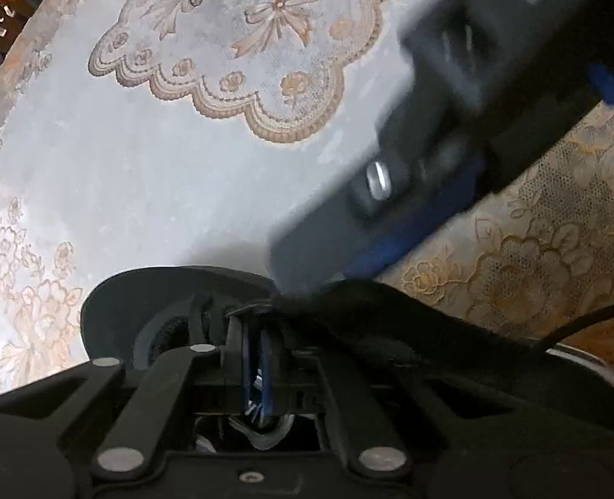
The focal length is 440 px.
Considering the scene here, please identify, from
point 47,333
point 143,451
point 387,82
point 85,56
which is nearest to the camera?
point 143,451

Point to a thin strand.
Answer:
[600, 314]

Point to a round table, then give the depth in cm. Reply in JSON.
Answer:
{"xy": [123, 161], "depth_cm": 34.0}

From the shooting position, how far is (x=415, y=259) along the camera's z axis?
239 mm

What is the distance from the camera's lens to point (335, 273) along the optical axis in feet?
0.426

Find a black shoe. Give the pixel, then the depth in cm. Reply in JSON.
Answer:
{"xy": [146, 298], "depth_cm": 22.7}

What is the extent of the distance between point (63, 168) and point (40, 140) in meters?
0.071

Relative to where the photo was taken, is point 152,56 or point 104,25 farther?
point 104,25

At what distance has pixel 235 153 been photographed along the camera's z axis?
299 millimetres

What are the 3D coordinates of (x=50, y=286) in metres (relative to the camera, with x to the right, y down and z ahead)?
(-0.221, 0.035, 0.340)

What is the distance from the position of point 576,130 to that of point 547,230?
0.063 metres

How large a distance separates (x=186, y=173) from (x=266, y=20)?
0.139 m

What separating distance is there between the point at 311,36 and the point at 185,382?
28.1cm

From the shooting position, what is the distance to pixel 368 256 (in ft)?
0.411

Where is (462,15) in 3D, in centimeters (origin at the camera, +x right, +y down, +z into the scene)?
(3.0, -4.3, 7.1)

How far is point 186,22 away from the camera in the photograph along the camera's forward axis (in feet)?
1.166

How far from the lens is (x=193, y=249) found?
29.4 cm

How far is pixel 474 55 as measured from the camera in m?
0.072

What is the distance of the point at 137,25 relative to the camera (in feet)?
1.262

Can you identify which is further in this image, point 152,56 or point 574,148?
point 152,56
